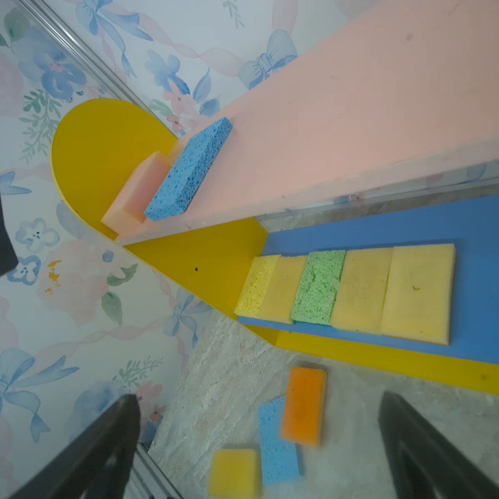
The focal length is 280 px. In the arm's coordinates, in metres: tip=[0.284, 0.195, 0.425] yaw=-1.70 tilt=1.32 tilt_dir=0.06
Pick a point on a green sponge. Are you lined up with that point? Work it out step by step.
Green sponge: pixel (317, 287)
Spot straight below the gripper: (282, 420)
Error right in the picture: about -0.075 m (as if seen from straight overhead; perspective puts the point's pixel right of the landing spot)
Error up in the picture: about 0.241 m
Picture right, in the arm's axes = (cos(yaw), sin(yaw)) = (cos(-1.70), sin(-1.70)) = (-0.129, -0.992)
Picture up, in the arm's axes = (-sin(yaw), cos(yaw)) = (0.992, -0.129)
Move = error right * picture right + error up * picture up = -0.075 * (-0.129, -0.992) + 0.241 * (0.992, -0.129) = (0.249, 0.043) m
New position = tip + move = (0.284, 0.195) + (0.249, 0.043) = (0.533, 0.238) m
Length of the move = sqrt(0.249^2 + 0.043^2) = 0.253 m
Lined up (within 0.02 m)? 0.253 >= 0.02, so no
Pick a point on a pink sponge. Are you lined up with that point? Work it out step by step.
Pink sponge: pixel (136, 193)
Spot straight below the gripper: (282, 420)
Error right in the picture: about -0.180 m
Error up in the picture: about 0.268 m
Picture right, in the arm's axes = (cos(yaw), sin(yaw)) = (cos(-1.70), sin(-1.70)) = (-0.129, -0.992)
Picture up, in the arm's axes = (-sin(yaw), cos(yaw)) = (0.992, -0.129)
Move = error right * picture right + error up * picture up = -0.180 * (-0.129, -0.992) + 0.268 * (0.992, -0.129) = (0.289, 0.144) m
New position = tip + move = (0.284, 0.195) + (0.289, 0.144) = (0.573, 0.339) m
Length of the move = sqrt(0.289^2 + 0.144^2) = 0.323 m
Lined up (within 0.02 m)? 0.323 >= 0.02, so no
